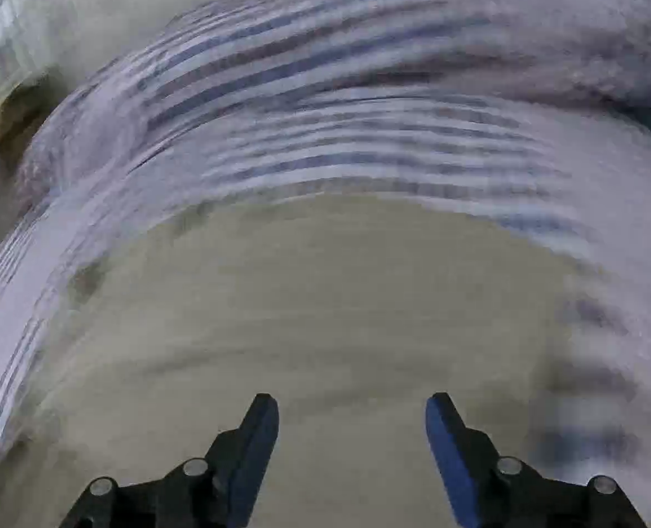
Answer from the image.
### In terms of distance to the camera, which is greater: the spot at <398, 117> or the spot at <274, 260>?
That's the spot at <398, 117>.

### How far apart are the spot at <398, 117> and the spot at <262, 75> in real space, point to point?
Straight line: 9.5 inches.

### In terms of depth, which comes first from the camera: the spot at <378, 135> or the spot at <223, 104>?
The spot at <378, 135> is the nearer one.

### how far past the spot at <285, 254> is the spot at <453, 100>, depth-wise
That's about 5.8 inches.

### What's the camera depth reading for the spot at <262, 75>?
The depth is 20.2 inches.

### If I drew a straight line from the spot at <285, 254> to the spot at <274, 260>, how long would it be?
Around 0.5 inches, point to point.

